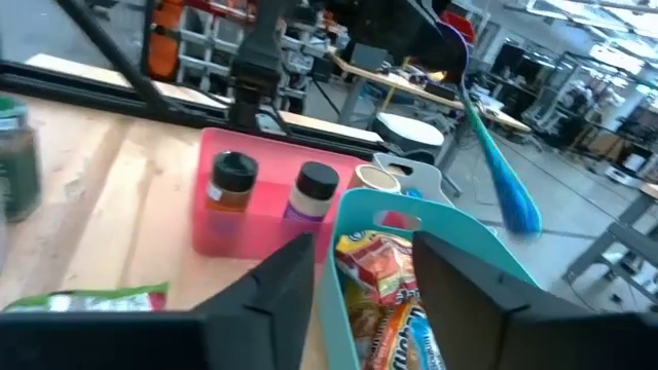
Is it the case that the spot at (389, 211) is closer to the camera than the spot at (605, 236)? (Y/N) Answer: Y.
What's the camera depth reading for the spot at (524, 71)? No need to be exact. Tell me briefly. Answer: 4978 millimetres, roughly.
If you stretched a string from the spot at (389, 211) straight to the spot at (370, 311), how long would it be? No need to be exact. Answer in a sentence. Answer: It's about 112 millimetres.
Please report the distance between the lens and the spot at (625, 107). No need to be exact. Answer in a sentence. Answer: That's 4691 millimetres.
